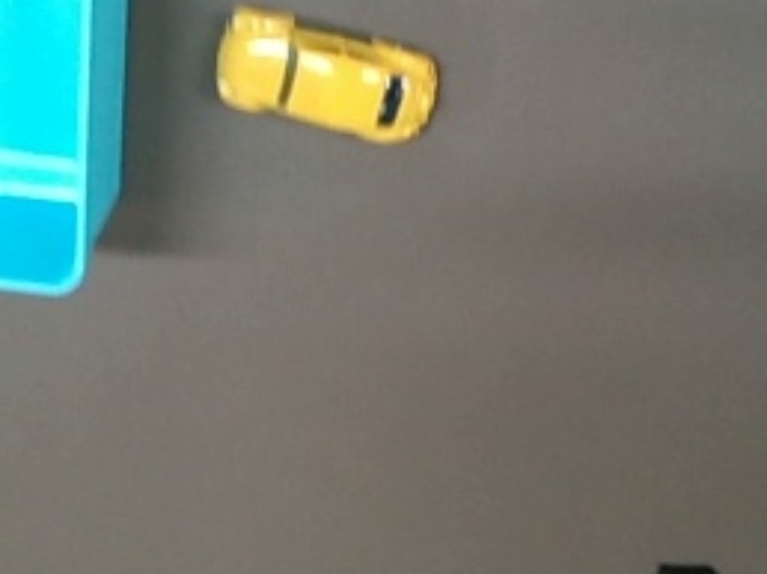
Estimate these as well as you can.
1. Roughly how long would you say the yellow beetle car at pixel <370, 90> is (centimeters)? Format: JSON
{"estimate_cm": 10}
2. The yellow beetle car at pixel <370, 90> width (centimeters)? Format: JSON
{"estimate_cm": 4}
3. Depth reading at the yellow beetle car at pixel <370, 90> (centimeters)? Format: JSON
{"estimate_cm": 54}
